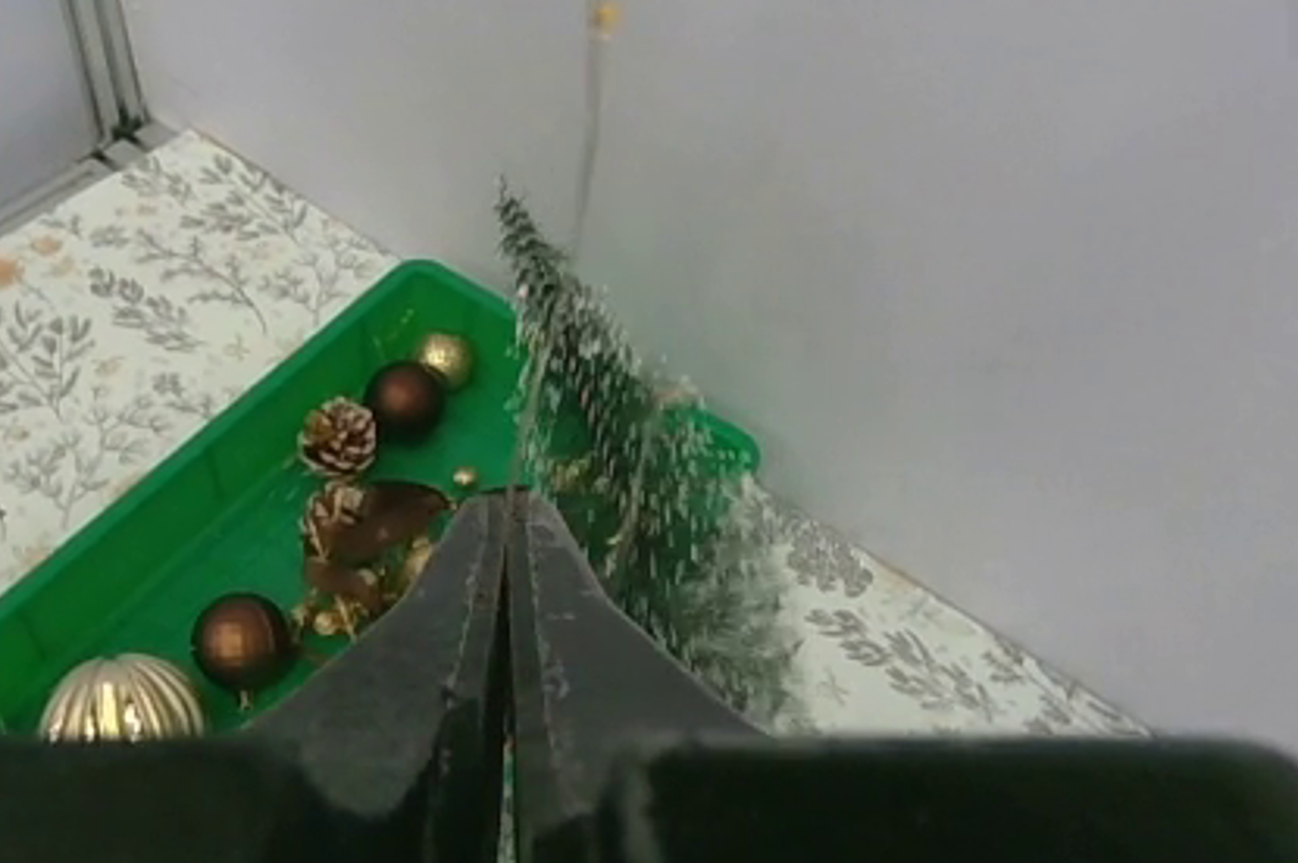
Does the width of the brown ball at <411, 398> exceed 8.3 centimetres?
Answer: no
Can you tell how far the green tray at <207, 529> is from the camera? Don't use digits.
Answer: sixty-seven centimetres
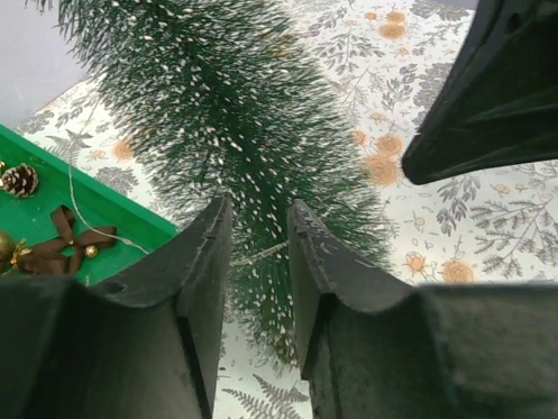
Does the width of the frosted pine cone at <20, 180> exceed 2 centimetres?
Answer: yes
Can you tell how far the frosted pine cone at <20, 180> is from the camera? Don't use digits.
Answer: fifty-one centimetres
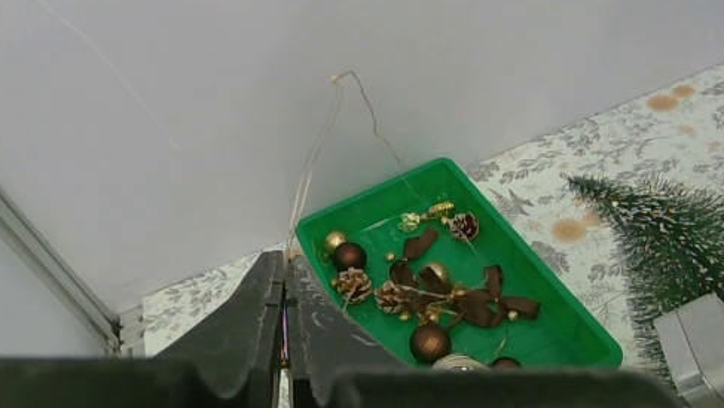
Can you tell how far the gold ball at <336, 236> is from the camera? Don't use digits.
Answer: eighty-three centimetres
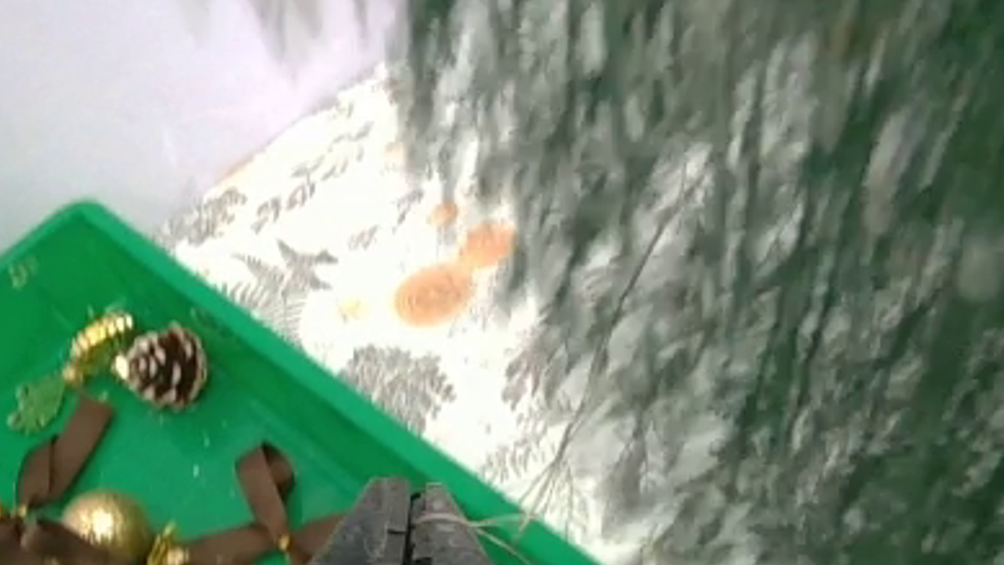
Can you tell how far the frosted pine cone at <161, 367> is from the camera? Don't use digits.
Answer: forty-seven centimetres
